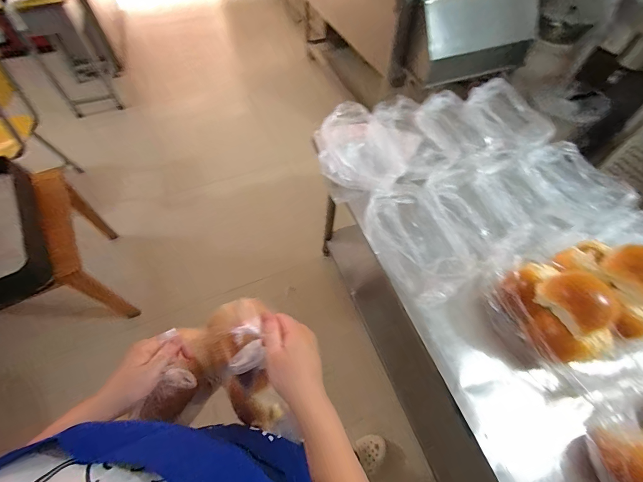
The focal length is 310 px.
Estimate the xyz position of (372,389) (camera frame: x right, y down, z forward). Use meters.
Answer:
(0.233, 0.676, 1.389)

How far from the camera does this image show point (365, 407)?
138.1cm

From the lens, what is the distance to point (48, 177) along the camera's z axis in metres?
1.361

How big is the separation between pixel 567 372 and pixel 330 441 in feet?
2.036

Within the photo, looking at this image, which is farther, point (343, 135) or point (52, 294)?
point (52, 294)

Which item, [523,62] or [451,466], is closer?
[451,466]

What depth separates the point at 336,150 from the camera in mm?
1007

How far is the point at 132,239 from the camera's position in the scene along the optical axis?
1.810 m

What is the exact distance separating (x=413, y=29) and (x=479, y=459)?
1.995 m

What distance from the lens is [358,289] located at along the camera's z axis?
141.3 cm

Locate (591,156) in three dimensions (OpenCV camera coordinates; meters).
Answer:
(1.595, -0.499, 1.803)

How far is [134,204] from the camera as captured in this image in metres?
1.946

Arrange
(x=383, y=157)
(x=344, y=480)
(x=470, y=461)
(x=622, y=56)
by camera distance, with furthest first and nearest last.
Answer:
(x=622, y=56)
(x=470, y=461)
(x=383, y=157)
(x=344, y=480)

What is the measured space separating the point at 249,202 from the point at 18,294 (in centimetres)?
140.0

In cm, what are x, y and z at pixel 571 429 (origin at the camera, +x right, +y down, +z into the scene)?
(55.3, 41.7, 67.5)

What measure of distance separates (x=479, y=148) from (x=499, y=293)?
1.719 ft

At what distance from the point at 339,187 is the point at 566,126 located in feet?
5.103

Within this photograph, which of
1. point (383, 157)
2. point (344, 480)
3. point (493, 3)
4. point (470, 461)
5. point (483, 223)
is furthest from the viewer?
point (493, 3)

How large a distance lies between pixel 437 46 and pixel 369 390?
1.764m

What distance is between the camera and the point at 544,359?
65.0cm

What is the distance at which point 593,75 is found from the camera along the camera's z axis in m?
1.750

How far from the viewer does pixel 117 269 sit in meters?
1.816

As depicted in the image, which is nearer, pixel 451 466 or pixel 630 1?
pixel 451 466
